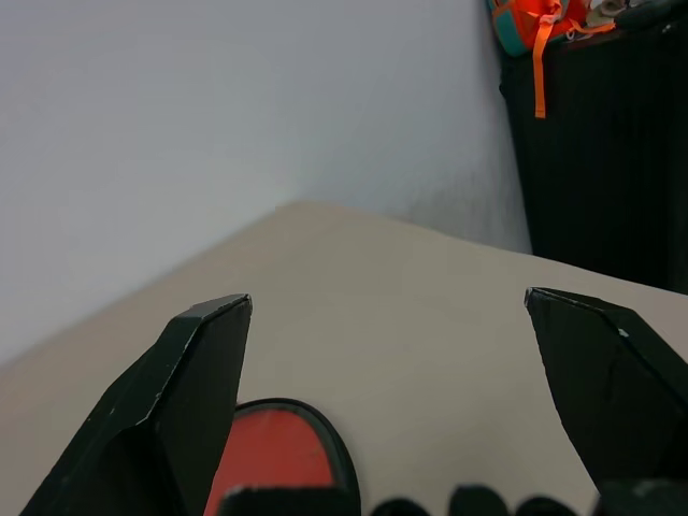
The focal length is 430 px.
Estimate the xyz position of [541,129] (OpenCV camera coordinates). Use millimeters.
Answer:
(428, -265, 876)

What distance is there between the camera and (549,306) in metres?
0.09

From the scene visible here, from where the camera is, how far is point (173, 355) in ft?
0.22

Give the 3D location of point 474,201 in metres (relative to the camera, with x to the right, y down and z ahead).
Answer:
(0.308, -0.122, 0.943)

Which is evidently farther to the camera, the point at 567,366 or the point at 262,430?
the point at 262,430

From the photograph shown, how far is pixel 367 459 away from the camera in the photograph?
26.2 cm

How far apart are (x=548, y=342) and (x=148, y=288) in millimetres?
639

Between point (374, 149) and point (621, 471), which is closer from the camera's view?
point (621, 471)

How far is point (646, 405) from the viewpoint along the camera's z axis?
64 millimetres

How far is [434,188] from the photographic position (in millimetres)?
880

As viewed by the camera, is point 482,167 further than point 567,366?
Yes

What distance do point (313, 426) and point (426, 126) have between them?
69.9cm

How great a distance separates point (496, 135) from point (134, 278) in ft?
2.58

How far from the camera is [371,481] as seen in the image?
25.0 cm

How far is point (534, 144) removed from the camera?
35.71 inches

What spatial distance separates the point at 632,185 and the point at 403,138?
0.44m

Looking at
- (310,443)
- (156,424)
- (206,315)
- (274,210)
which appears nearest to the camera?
(156,424)

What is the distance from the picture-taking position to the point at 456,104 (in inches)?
33.96

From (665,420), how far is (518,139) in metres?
0.98

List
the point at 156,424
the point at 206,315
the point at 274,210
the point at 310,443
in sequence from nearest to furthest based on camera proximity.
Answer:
the point at 156,424 → the point at 206,315 → the point at 310,443 → the point at 274,210

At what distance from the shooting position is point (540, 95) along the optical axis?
82.8 centimetres

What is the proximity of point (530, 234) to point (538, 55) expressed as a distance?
0.43 meters

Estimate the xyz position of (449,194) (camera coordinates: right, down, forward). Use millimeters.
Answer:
(241, -133, 902)
